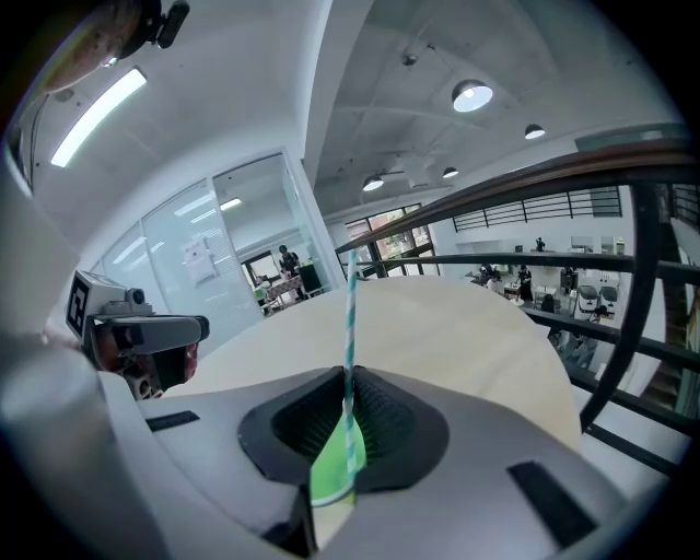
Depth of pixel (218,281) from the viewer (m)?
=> around 1.573 m
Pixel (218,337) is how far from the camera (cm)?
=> around 163.3 cm
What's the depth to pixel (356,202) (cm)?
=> around 482.6 cm
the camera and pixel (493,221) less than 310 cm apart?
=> nope
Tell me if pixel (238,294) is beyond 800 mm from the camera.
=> yep
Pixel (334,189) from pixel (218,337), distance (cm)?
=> around 469.8 cm
